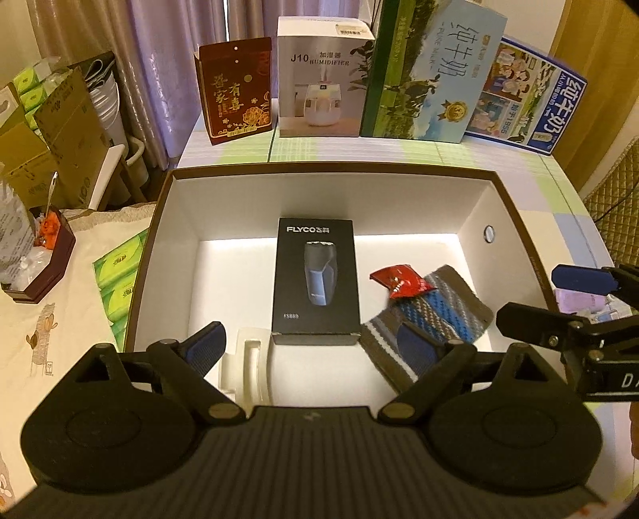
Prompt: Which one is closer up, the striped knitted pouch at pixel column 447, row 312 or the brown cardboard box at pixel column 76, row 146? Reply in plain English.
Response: For the striped knitted pouch at pixel column 447, row 312 versus the brown cardboard box at pixel column 76, row 146, closer to the camera is the striped knitted pouch.

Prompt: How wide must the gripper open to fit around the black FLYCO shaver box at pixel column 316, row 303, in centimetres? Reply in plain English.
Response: The black FLYCO shaver box at pixel column 316, row 303 is roughly 7.7 cm across.

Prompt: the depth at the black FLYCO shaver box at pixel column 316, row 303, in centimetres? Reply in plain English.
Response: The black FLYCO shaver box at pixel column 316, row 303 sits 26.2 cm from the camera.

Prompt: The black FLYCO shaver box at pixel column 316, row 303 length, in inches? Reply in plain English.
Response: The real-world length of the black FLYCO shaver box at pixel column 316, row 303 comes to approximately 5.0 in.

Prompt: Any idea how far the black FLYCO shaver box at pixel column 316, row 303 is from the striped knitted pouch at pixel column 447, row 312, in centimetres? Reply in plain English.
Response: The distance separating the black FLYCO shaver box at pixel column 316, row 303 and the striped knitted pouch at pixel column 447, row 312 is roughly 14.0 cm.

